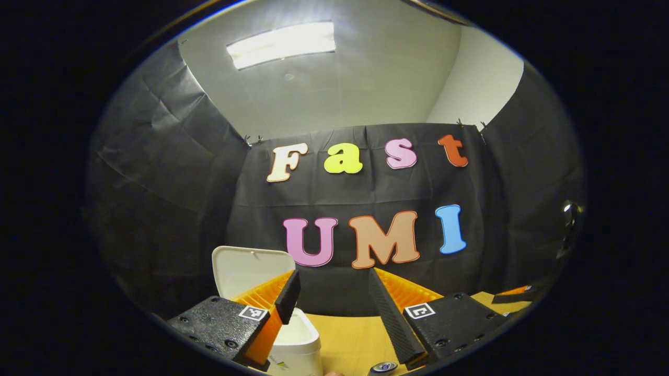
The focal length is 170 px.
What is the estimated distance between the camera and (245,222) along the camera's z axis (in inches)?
35.27

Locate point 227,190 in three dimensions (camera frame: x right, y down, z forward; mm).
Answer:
(-685, 11, 899)

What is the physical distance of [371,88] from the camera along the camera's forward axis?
159.7 cm

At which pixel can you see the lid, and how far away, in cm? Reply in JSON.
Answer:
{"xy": [245, 269], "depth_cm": 27.3}

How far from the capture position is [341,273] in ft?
2.342

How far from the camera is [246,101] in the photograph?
5.657 feet

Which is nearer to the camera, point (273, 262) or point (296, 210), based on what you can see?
point (273, 262)

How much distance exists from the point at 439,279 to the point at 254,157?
146.6 cm

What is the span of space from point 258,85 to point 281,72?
1.240 feet

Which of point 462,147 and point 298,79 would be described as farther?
point 298,79

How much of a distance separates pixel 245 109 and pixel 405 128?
214.3cm

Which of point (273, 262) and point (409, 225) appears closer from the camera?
point (273, 262)

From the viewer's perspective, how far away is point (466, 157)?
77.9 cm

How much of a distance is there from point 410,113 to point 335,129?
1.507m

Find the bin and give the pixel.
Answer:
[298, 339]

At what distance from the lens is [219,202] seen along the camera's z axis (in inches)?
32.19

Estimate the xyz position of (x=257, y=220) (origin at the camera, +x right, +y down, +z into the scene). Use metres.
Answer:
(-0.463, 0.210, 0.903)

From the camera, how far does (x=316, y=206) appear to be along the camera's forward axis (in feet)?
2.869

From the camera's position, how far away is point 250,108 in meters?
1.861
